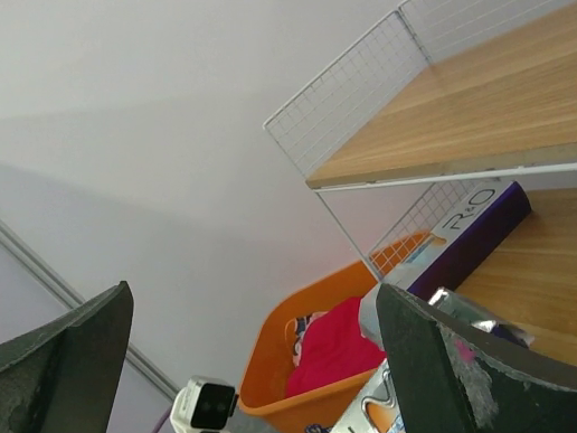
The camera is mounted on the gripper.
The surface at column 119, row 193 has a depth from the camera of 81.3 centimetres.
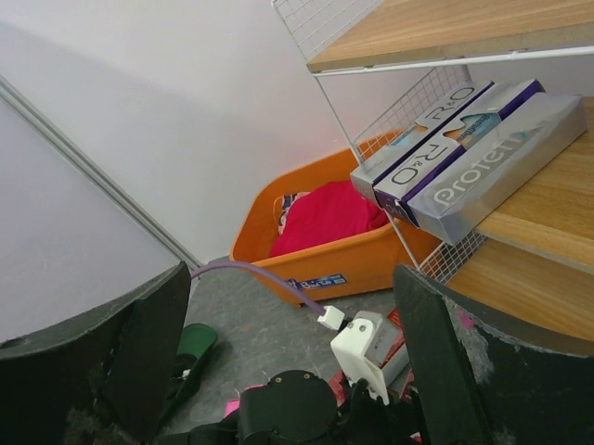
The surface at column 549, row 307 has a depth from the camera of 46.4 centimetres.
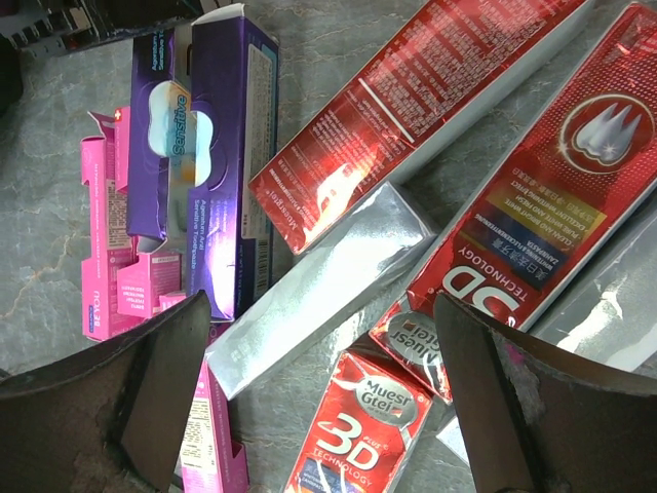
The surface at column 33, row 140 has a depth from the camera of 39.9 centimetres.
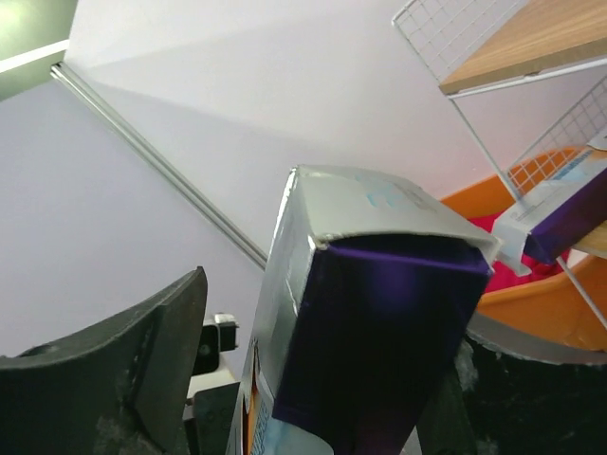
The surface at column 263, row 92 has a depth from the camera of 71.1 centimetres.
